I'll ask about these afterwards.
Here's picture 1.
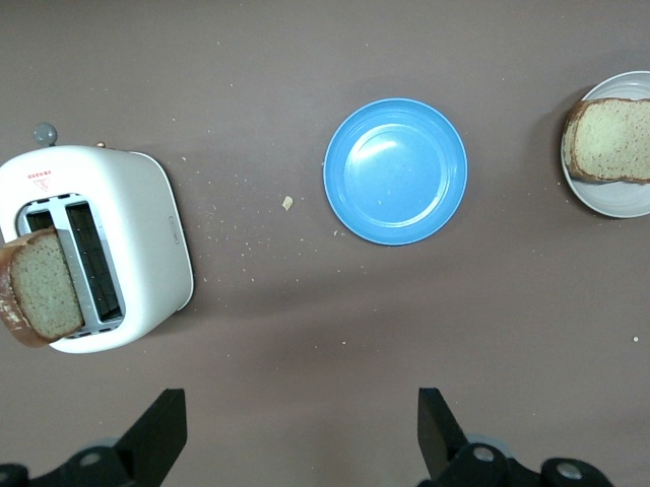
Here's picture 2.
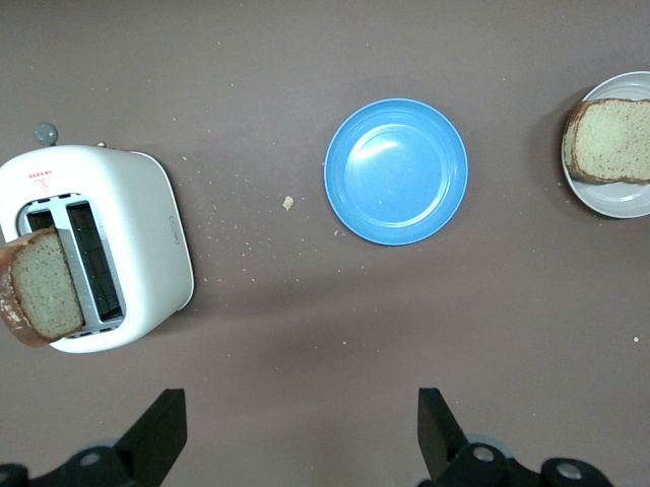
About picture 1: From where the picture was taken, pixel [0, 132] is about 54.3 cm away.
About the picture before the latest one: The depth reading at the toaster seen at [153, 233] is 46.3 cm.
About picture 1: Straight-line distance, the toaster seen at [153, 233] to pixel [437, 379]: 45.9 cm.
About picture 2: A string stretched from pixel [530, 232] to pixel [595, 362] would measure 23.5 cm.
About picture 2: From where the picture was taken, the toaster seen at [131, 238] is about 41.6 cm away.
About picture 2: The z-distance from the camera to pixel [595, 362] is 60.9 cm.
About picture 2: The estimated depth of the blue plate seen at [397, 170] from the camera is 55.4 cm.
